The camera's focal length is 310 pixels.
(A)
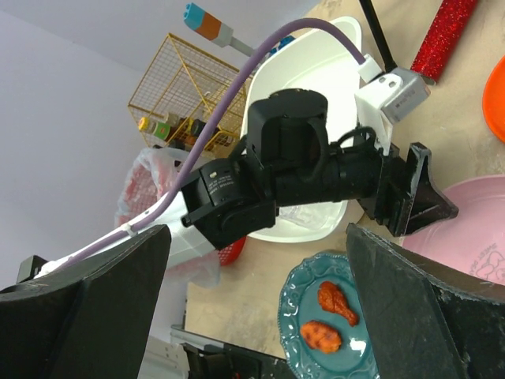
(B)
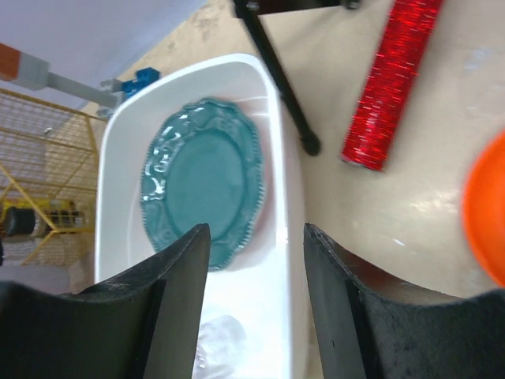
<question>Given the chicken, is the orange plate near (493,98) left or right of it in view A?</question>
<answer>right</answer>
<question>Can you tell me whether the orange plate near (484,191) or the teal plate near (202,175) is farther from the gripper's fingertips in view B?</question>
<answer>teal plate</answer>
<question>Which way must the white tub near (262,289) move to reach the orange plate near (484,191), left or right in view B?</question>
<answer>right</answer>
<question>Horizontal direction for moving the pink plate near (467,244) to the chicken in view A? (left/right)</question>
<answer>left</answer>
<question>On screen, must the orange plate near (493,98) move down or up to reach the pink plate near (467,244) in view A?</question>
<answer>down</answer>
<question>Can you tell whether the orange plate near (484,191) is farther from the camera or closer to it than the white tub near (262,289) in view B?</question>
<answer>closer</answer>
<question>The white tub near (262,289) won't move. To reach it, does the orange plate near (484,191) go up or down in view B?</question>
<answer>down</answer>
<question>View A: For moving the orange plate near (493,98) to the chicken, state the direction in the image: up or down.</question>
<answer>down</answer>
